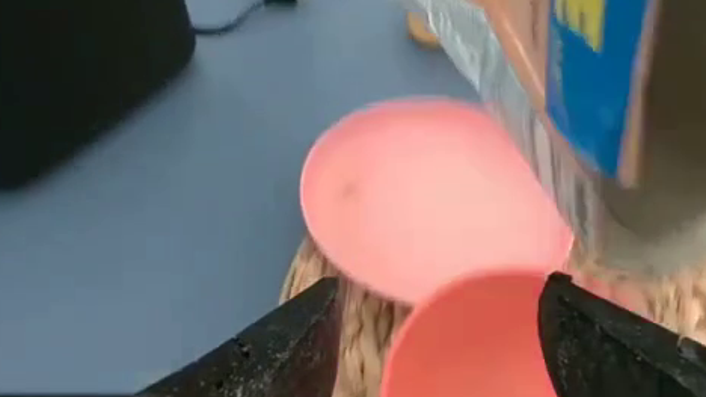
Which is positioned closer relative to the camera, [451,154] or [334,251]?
[334,251]

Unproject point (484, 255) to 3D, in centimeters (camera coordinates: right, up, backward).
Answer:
(9.2, -4.0, -33.0)

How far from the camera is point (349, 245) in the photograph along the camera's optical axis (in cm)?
33.2

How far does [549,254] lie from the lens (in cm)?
31.8

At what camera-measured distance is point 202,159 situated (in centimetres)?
41.6

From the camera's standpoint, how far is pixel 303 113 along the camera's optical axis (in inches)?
18.05

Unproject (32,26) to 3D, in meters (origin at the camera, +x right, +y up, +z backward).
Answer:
(-0.215, 0.115, -0.343)

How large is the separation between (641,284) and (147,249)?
1.145ft

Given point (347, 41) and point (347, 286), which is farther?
point (347, 41)

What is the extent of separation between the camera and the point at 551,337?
92 millimetres

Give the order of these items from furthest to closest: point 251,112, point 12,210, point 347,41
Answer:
point 347,41 > point 251,112 > point 12,210

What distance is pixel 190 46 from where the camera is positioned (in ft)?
1.641

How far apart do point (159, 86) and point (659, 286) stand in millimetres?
458

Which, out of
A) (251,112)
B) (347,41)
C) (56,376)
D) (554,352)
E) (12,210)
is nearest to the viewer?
(554,352)

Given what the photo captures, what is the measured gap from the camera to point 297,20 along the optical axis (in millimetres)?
576

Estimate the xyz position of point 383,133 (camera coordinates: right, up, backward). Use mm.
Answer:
(26, 52, -395)

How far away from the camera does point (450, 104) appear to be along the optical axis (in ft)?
1.331

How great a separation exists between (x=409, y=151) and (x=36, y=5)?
0.278 m

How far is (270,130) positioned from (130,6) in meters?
0.147

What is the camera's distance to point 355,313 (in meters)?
0.309

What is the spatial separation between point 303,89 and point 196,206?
6.62 inches

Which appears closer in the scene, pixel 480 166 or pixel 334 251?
pixel 334 251

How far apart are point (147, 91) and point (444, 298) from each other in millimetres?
357
